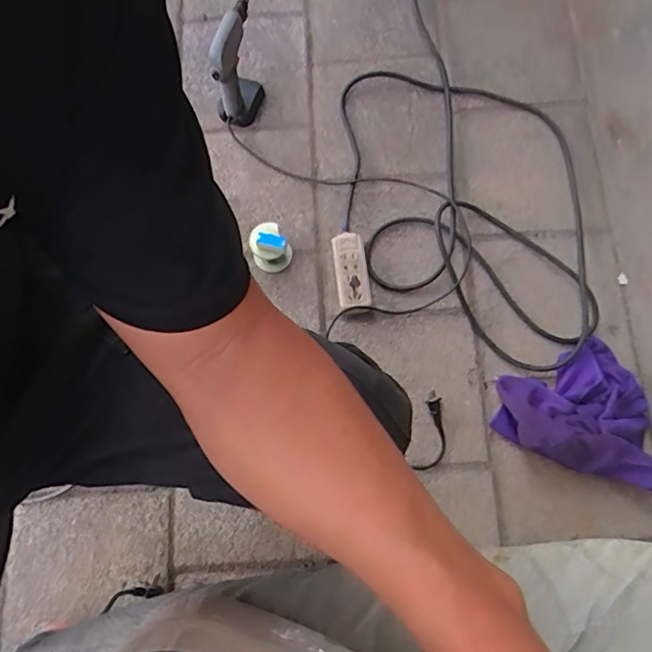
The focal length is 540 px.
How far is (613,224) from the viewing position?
36.00 inches

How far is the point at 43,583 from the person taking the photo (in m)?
0.809

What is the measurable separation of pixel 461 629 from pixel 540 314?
722mm

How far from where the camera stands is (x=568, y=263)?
910 mm

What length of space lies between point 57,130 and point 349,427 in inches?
8.19

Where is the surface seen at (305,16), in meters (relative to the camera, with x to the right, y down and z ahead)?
(-0.040, -0.601, 1.057)

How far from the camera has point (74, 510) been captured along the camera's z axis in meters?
0.848

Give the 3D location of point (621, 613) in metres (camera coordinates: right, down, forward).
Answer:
(0.220, 0.214, 0.404)

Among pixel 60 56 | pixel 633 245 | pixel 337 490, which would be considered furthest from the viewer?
pixel 633 245

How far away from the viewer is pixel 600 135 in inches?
40.99

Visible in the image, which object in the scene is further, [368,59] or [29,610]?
[368,59]

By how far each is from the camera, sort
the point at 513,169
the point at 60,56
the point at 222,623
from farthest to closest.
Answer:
the point at 513,169 > the point at 222,623 > the point at 60,56

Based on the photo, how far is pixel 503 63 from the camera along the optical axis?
3.496ft

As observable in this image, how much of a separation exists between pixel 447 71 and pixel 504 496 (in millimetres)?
770

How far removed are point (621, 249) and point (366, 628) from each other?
2.458 ft

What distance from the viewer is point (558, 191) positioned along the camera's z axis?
0.981 metres

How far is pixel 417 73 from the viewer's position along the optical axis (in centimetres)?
101.3

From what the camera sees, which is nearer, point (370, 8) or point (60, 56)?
point (60, 56)

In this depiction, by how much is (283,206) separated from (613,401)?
2.049 ft

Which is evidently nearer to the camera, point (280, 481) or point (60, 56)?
point (60, 56)

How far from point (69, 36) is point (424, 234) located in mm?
789

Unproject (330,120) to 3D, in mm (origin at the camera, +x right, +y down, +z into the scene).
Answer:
(8, -381, 1006)

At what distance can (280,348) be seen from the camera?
335mm
